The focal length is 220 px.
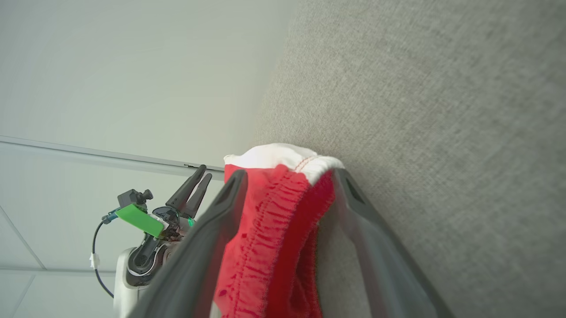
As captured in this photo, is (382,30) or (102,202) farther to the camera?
(102,202)

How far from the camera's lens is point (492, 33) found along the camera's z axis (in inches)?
2.47

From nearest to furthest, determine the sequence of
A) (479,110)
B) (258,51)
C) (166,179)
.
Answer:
(479,110) → (258,51) → (166,179)

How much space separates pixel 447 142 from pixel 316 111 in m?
0.088

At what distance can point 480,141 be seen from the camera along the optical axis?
0.064m

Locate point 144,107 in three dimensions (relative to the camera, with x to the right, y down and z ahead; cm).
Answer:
(-41.5, -15.1, 65.3)

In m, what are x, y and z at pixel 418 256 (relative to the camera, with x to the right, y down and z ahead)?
(0.050, 0.036, 0.078)

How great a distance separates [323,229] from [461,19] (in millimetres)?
114

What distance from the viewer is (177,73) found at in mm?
601

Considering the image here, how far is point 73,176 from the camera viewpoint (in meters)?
0.761

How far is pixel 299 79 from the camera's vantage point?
0.598ft

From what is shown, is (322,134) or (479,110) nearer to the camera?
(479,110)

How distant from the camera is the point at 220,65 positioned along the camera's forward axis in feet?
1.993

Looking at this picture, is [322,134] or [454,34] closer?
[454,34]

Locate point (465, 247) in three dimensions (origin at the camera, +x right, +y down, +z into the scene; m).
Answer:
(0.057, 0.028, 0.066)

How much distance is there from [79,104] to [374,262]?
0.839 m

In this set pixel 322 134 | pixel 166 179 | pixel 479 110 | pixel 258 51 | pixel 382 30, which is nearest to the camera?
pixel 479 110

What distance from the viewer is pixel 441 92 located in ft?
0.249

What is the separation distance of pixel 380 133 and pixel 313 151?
1.72 inches

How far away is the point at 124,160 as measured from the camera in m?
0.762

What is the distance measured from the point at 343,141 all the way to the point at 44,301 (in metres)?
1.552

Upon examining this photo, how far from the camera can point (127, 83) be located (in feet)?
1.953

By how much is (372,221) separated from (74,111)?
0.855m
